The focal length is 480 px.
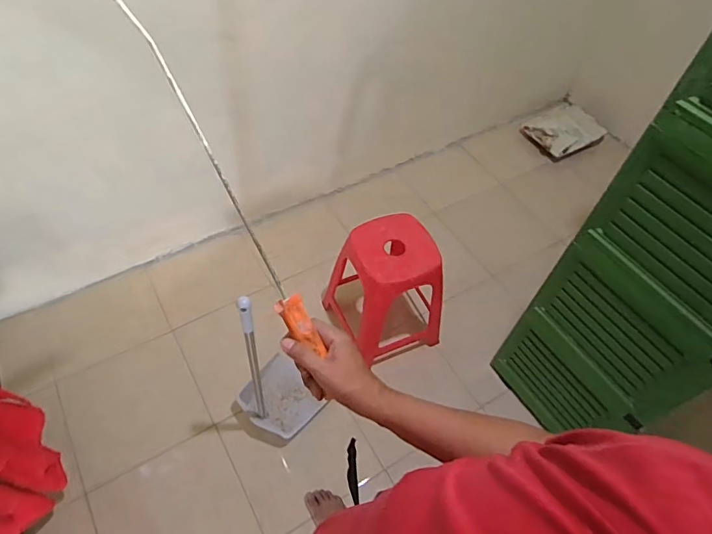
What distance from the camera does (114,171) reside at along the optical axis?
1.560 meters

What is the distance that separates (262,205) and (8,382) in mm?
1084

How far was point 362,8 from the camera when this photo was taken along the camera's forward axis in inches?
66.38

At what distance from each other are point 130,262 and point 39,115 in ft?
2.020

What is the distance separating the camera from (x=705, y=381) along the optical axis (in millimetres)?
1048

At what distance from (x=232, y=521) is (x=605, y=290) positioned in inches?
49.20

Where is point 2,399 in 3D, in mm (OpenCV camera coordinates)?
(-763, 287, 1031)

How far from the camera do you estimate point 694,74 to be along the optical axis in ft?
2.588

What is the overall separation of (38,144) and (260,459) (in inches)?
47.00

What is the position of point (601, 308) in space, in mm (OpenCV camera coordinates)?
(613, 103, 1190)

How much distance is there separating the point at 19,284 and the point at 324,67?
133.2cm

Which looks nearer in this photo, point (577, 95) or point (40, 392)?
point (40, 392)

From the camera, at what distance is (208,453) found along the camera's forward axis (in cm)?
154.3

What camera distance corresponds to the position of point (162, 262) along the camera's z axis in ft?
6.153

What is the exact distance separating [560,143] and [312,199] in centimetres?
124.8

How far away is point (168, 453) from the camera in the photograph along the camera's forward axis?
1533 millimetres

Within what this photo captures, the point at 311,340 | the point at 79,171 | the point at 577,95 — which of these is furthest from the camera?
the point at 577,95

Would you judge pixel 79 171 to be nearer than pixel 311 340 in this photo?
No

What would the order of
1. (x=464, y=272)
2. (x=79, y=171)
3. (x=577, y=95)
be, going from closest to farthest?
(x=79, y=171)
(x=464, y=272)
(x=577, y=95)

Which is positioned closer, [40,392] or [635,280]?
[635,280]

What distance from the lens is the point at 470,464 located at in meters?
0.348

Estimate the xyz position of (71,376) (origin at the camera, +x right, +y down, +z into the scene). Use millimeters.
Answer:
(-974, 374, 1632)

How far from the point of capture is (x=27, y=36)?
3.974 feet
